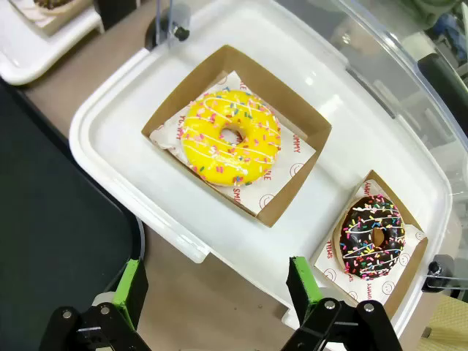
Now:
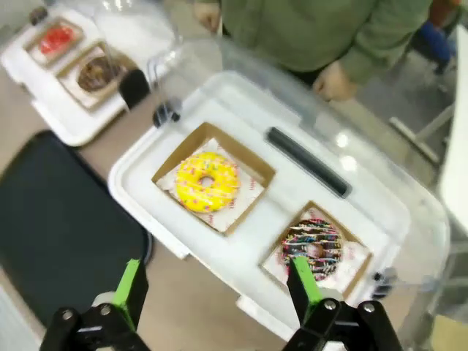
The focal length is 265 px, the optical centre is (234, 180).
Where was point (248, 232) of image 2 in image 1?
[289, 214]
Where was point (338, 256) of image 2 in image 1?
[403, 245]
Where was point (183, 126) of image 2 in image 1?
[188, 52]
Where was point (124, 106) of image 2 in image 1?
[97, 23]
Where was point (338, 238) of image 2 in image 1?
[401, 221]
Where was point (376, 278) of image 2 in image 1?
[433, 268]
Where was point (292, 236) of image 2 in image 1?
[356, 221]
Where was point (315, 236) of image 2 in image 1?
[380, 220]
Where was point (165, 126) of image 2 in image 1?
[163, 47]
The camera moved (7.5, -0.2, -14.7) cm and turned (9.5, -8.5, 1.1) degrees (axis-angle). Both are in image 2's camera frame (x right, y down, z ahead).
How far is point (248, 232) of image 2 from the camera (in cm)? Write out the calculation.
In image 1: (289, 214)
Lens distortion: small
With the camera's turn undone = (289, 214) rotated by (-9.5, 8.5, -1.1) degrees = (336, 261)
Parallax in x = 336 − 248 = 88 px
Pixels from centre = 336 − 234 = 102 px
Depth = (focal length × move right − pixels from centre × move ahead) / parallax = (265 × 7.5 − 102 × (-14.7)) / 88 = (1987.5 − (-1499.4)) / 88 = 3486.9 / 88 = 39.6 cm
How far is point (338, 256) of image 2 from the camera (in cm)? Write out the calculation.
In image 1: (403, 245)
Lens distortion: too large to triangulate
Depth ≈ 35.2 cm
